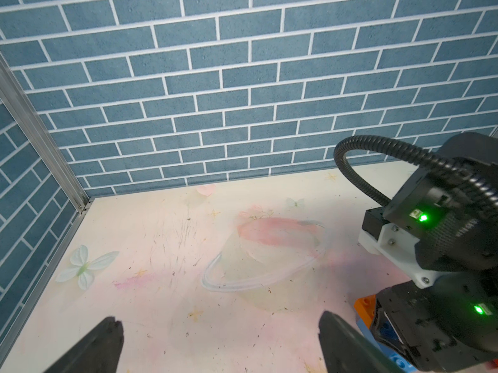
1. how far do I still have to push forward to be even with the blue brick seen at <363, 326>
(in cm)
Around 11.6cm to go.
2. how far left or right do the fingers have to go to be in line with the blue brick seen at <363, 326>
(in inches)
It comes to 7.6in right.
